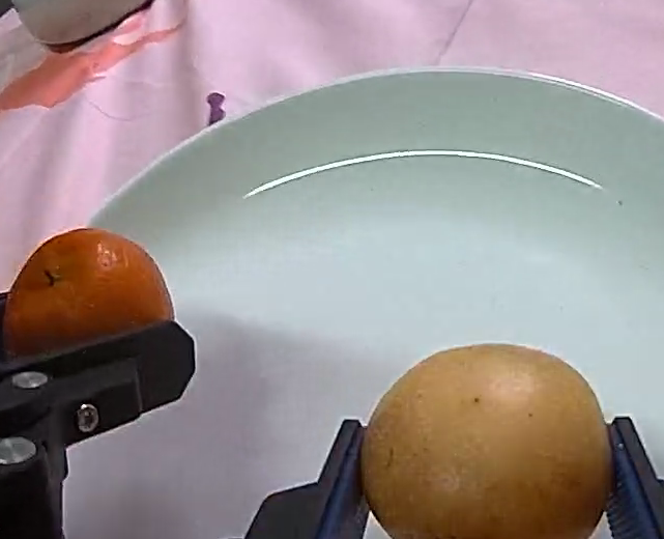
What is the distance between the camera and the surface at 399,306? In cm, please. It's 19.3 cm away.
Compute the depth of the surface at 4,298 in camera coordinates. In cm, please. Looks like 15.5 cm.
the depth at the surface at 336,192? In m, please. 0.222 m, roughly.
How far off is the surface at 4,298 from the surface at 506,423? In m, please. Roughly 0.131 m.
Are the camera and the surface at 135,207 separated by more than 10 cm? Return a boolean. true
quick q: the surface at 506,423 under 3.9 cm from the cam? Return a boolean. false
